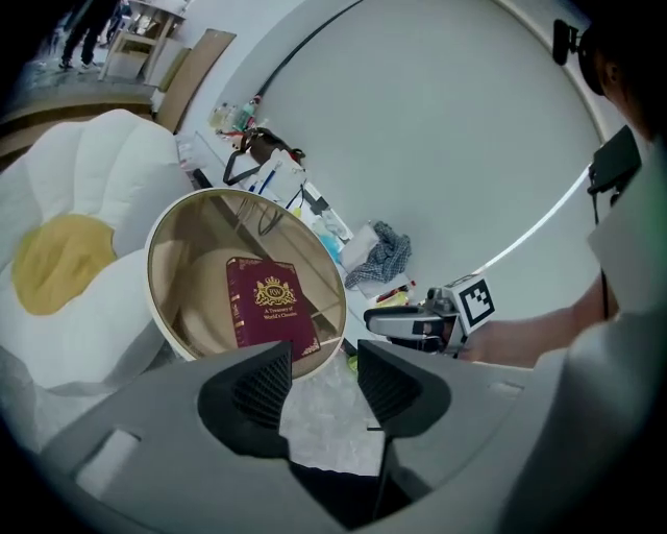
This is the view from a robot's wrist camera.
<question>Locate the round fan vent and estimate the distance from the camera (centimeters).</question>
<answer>No round fan vent in this image.</answer>
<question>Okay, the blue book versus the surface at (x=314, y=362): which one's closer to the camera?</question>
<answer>Not found.</answer>
